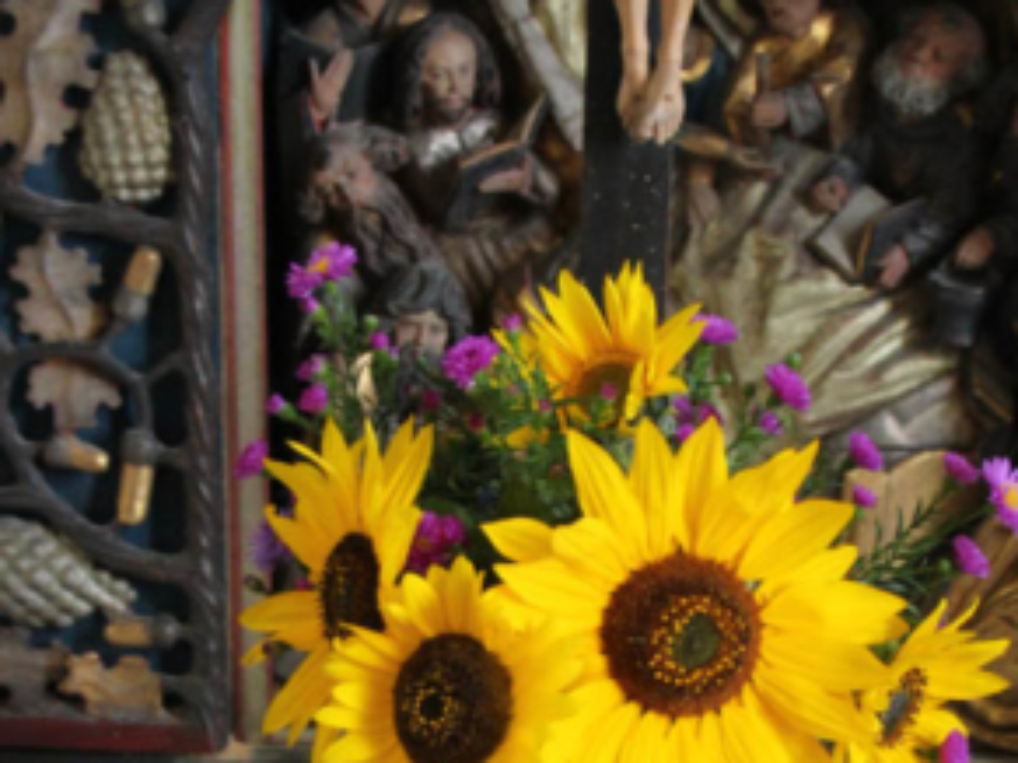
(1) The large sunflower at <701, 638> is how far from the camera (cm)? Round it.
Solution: 104 cm
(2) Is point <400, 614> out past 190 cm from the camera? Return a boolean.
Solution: False
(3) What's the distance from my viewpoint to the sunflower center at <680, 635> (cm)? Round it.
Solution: 104 cm
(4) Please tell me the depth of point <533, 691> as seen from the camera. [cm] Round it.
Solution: 103 cm
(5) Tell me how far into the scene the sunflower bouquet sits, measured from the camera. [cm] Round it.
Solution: 105 cm
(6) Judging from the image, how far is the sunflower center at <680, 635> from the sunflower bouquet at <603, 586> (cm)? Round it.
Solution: 3 cm
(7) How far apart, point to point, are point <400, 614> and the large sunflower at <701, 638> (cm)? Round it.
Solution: 10 cm
